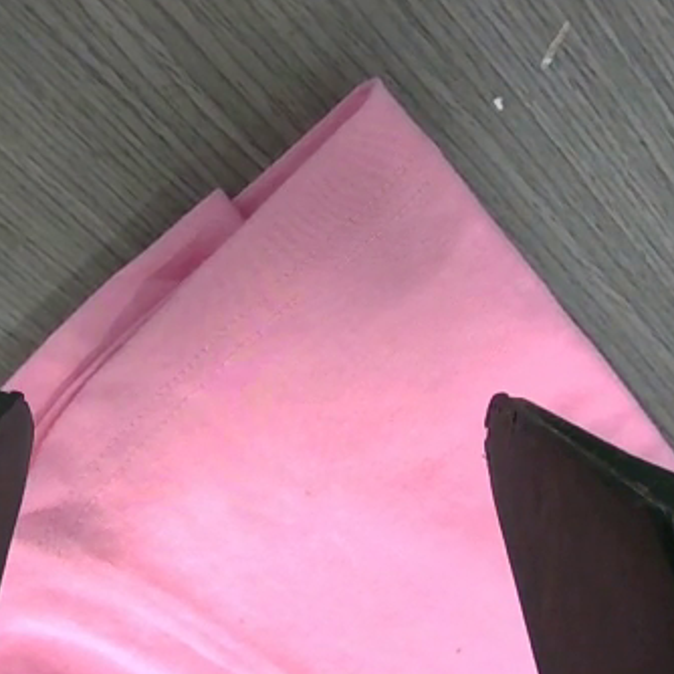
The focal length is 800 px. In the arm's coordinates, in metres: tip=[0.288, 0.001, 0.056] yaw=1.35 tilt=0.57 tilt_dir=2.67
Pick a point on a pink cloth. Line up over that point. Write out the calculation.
Pink cloth: at (257, 596)
Spot straight below the gripper: (232, 345)
Error right in the image ≈ 0.008 m
Error up in the image ≈ -0.075 m
Image right, in the arm's axes = (cos(yaw), sin(yaw)) = (cos(1.35), sin(1.35)) = (0.219, 0.976)
Image up, in the arm's axes = (-sin(yaw), cos(yaw)) = (-0.976, 0.219)
Move = error right × image right + error up × image up = 0.008 × (0.219, 0.976) + (-0.075) × (-0.976, 0.219) = (0.075, -0.009) m
Target = tip + move = (0.288, 0.001) + (0.075, -0.009) = (0.363, -0.008) m
Distance to move = √(0.075² + (-0.009)²) = 0.076 m
Lined up before moving (within 0.02 m)? 0.076 ≥ 0.02, so no
